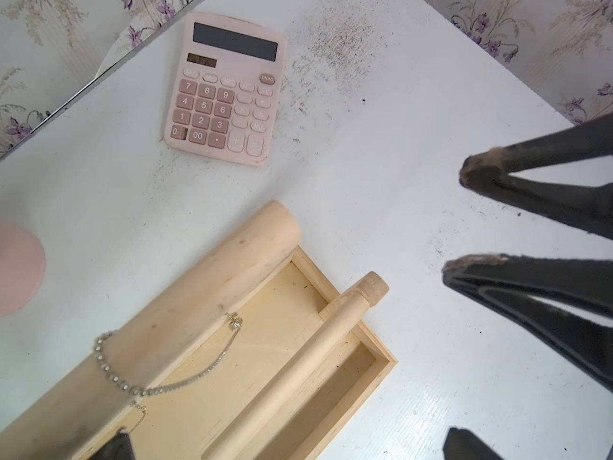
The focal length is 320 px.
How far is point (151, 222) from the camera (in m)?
0.349
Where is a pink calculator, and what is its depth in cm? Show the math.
Position in the image: (231, 60)
Edges: (214, 158), (239, 20)
Size in the image = sqrt((239 - 214)^2 + (158 - 20)^2) = 140 px
Real size ≈ 15.0 cm
Depth = focal length * real size / size in the image = 320 * 15.0 / 140 = 34.3 cm
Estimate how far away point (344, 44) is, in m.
0.429
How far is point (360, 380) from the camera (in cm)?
33.4
